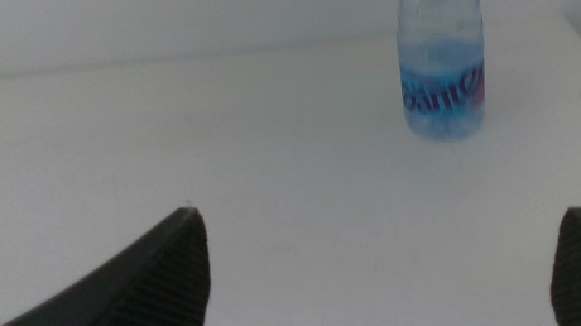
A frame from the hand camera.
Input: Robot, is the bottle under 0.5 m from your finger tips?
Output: yes
